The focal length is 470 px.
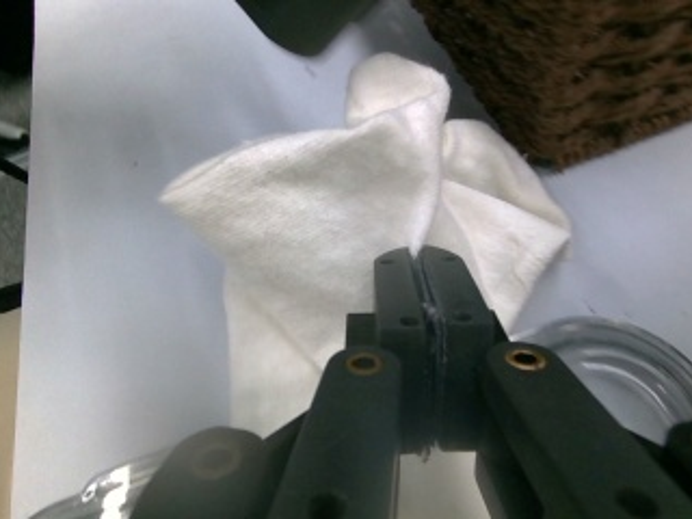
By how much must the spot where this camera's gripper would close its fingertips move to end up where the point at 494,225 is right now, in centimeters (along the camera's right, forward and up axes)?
(2.3, 0.9, 1.5)

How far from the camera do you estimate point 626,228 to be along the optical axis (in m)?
0.146

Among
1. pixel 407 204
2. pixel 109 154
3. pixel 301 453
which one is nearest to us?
pixel 301 453

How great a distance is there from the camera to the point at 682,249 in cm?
13.9

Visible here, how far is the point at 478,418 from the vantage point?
0.075 metres

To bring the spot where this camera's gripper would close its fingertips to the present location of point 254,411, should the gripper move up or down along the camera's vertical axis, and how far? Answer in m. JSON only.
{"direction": "down", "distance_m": 0.033}

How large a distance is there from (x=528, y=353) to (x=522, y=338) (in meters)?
0.066

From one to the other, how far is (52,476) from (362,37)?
0.204 m

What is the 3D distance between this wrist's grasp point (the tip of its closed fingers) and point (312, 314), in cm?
2.7

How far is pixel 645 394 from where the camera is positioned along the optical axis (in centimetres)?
12.0

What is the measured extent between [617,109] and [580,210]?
3.3 centimetres

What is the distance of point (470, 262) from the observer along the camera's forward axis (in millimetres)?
116

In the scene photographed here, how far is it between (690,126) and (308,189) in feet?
0.477

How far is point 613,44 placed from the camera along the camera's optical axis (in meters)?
0.120

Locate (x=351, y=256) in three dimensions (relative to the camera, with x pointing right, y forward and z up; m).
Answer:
(0.001, 0.111, 0.001)

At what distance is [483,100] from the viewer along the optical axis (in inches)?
6.91

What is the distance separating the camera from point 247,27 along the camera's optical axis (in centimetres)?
23.5

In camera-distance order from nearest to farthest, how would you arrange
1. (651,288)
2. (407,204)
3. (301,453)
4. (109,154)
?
1. (301,453)
2. (407,204)
3. (651,288)
4. (109,154)

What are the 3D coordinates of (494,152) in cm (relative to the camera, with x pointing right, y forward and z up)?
(4.5, 13.8, 3.2)

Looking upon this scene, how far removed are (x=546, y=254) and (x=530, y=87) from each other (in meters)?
0.055

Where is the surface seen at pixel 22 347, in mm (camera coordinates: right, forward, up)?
(-111, 167, -30)

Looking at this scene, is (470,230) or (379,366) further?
(470,230)

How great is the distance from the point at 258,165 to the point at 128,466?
9.8 cm

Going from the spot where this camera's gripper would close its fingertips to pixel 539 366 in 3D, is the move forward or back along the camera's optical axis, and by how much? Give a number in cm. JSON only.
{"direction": "back", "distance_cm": 4.5}

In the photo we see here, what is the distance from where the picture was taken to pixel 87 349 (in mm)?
162

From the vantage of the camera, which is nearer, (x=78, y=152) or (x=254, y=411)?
(x=254, y=411)

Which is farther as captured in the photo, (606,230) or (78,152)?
(78,152)
